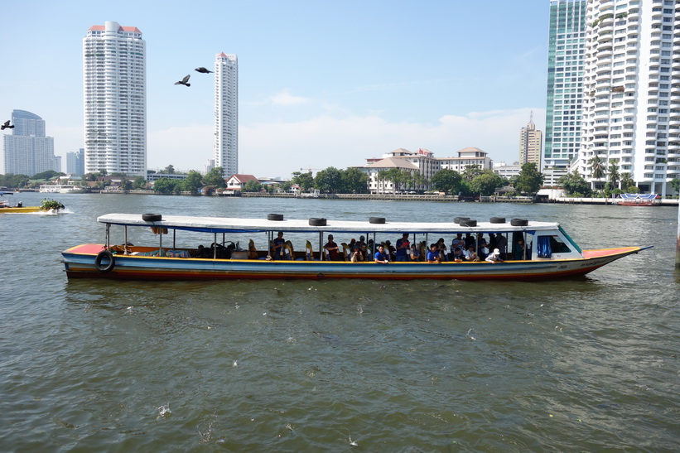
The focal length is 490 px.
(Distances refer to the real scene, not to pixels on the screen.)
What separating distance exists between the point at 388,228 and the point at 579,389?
9.06m

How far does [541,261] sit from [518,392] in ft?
31.9

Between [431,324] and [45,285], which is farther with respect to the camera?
[45,285]

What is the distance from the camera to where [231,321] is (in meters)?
13.4

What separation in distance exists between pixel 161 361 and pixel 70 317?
194 inches

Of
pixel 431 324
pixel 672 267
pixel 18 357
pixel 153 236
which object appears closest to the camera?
pixel 18 357

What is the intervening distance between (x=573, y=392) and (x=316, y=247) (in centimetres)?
2192

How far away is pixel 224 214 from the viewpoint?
6450cm

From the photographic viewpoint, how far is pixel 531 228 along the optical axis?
18.0m

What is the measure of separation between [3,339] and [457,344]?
10929 mm

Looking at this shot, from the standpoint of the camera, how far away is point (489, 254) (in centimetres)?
1866

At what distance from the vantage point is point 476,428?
26.5 ft

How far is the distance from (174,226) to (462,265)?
10201 mm

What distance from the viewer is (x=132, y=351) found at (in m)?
11.2

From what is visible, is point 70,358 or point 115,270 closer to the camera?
point 70,358

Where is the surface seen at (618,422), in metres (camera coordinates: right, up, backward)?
(4.70, -3.31, -8.35)

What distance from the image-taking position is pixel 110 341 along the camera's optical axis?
1183 cm

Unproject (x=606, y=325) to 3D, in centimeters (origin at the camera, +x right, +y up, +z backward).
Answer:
(733, -273, -1359)

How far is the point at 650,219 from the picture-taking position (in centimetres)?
6156

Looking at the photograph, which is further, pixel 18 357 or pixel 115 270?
pixel 115 270

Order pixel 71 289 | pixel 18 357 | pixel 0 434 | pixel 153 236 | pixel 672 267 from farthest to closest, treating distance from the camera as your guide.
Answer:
pixel 153 236
pixel 672 267
pixel 71 289
pixel 18 357
pixel 0 434

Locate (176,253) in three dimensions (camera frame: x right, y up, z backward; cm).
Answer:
(-598, -100, -1812)

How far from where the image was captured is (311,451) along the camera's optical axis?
7414 mm
